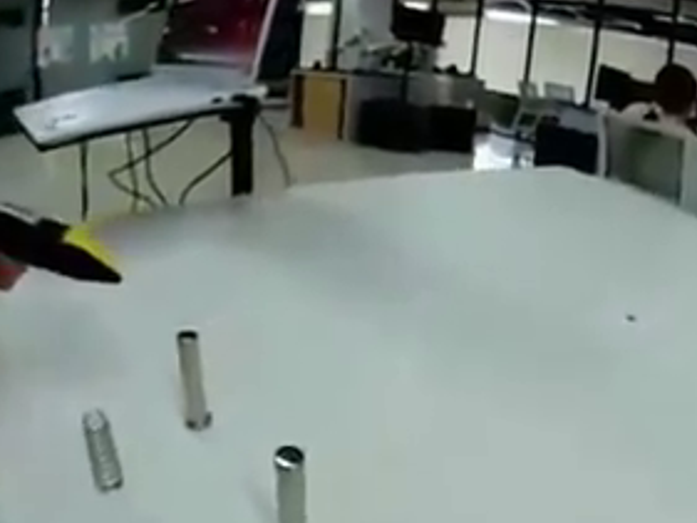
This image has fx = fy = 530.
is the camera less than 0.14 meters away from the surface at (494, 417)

nope

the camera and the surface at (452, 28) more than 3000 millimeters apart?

yep

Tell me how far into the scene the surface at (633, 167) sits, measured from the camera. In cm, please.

Maybe 194.6 centimeters.

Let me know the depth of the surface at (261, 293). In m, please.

Approximately 0.442 meters.

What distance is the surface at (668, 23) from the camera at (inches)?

It's roughly 167.5 inches from the lens.

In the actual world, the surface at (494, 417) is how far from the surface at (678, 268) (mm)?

456 millimeters

